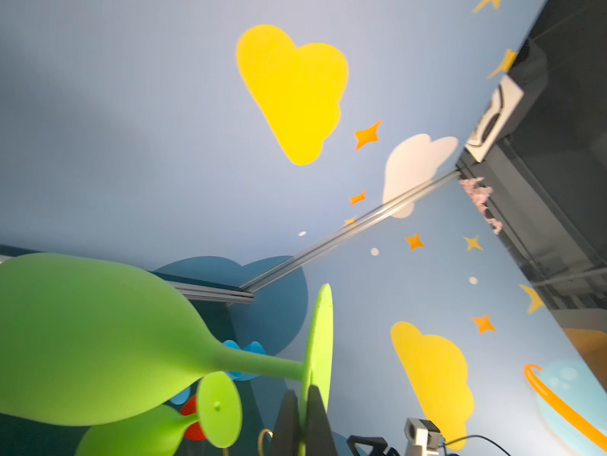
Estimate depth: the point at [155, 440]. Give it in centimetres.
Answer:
From the lens, the point at [155, 440] is about 27 centimetres away.
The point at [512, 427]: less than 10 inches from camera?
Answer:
No.
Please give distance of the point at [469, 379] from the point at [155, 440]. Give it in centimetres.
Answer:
The real-world distance between the point at [469, 379] and the point at [155, 440] is approximately 83 centimetres.
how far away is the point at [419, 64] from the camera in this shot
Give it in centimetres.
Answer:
The range from the camera to the point at [419, 64] is 43 centimetres.
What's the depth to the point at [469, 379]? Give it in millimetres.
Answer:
The range from the camera to the point at [469, 379] is 734 millimetres.
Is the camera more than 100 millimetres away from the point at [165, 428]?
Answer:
Yes.
